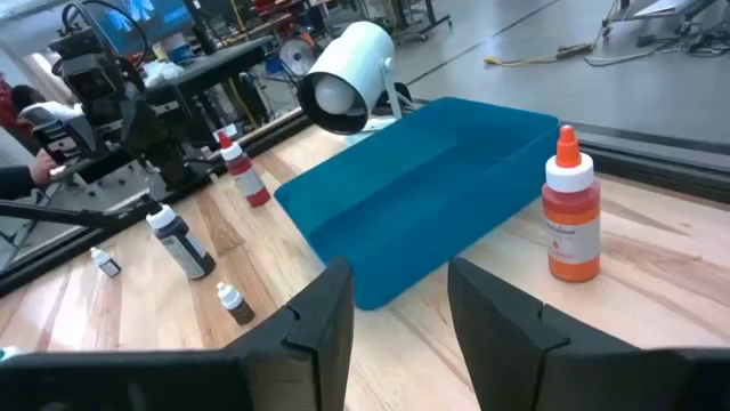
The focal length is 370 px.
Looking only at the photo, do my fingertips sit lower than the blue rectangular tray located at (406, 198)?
Yes.

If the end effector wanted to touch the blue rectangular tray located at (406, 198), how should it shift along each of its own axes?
It's 37mm to the right, 89mm down and 322mm forward.

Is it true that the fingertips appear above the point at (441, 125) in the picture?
No.

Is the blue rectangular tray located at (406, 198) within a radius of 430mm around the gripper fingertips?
Yes.

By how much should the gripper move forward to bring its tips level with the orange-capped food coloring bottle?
125mm forward.

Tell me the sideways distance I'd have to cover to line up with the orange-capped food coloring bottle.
About 119mm to the right.

